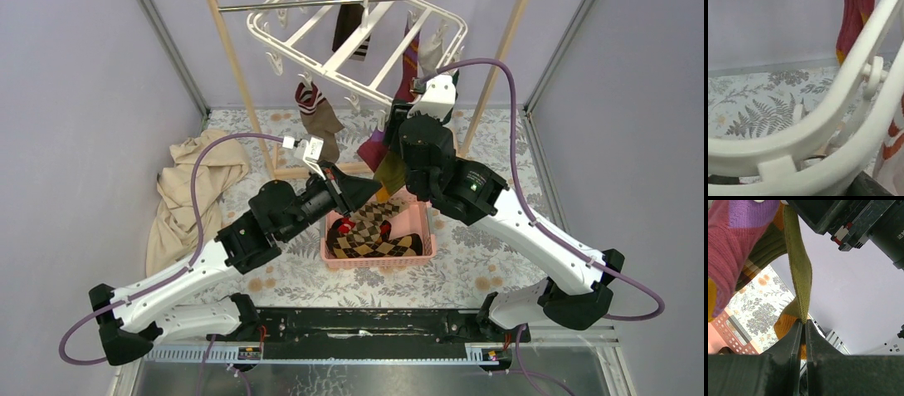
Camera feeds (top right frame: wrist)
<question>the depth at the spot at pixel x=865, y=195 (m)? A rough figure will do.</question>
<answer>0.11 m</answer>
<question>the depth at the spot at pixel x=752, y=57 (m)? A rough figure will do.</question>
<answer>0.76 m</answer>
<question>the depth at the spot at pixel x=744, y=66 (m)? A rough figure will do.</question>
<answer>0.78 m</answer>
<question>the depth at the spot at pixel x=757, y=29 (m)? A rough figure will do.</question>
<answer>0.71 m</answer>
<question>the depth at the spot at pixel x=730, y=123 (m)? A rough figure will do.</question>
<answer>0.69 m</answer>
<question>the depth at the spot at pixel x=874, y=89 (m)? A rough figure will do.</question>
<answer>0.11 m</answer>
